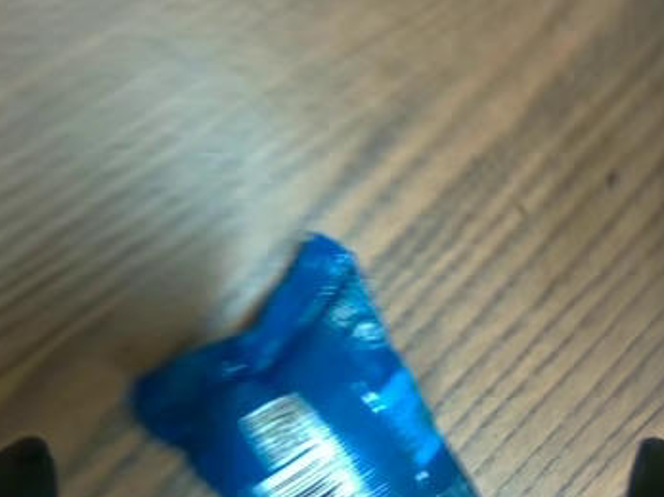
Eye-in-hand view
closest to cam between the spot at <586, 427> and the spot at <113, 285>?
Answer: The spot at <113, 285>.
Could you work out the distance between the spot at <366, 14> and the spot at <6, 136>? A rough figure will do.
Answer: 4 inches.
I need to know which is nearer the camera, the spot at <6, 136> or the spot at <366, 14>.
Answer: The spot at <6, 136>.
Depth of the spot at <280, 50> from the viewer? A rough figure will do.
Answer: 6 inches.
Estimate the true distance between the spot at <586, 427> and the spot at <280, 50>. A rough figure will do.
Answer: 5 inches.
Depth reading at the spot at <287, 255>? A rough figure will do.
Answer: 6 inches.
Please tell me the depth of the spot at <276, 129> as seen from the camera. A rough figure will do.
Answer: 6 inches.
